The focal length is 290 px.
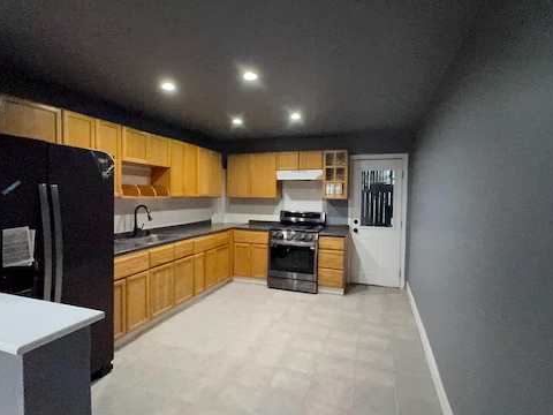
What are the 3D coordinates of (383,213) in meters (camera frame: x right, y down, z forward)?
(1.73, 0.10, 4.78)

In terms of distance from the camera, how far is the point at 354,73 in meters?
2.42

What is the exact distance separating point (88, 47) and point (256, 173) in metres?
3.32

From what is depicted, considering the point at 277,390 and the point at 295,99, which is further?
the point at 295,99

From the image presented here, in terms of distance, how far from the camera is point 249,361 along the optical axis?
2.53 m

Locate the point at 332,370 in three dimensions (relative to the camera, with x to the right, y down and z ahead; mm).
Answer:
(460, 1346, 2416)

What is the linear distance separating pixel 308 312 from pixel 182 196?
244 cm

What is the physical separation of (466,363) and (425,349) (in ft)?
3.94

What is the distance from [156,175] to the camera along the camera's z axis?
3.96 meters

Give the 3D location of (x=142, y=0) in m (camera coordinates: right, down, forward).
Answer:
(-0.71, -1.10, 1.54)

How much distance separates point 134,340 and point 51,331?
84.8 inches

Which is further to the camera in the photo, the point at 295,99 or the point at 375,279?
the point at 375,279

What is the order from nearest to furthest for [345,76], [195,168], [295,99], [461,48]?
[461,48]
[345,76]
[295,99]
[195,168]

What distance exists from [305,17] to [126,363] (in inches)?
115

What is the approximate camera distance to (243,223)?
5.57 meters

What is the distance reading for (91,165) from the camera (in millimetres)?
2211

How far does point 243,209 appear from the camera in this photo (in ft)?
18.4

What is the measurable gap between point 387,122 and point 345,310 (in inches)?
102

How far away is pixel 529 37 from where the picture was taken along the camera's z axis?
1059mm

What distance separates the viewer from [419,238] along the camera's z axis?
3467 mm

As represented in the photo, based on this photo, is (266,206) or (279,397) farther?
(266,206)

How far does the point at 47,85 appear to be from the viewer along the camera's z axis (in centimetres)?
269

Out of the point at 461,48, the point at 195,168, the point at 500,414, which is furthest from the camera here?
the point at 195,168
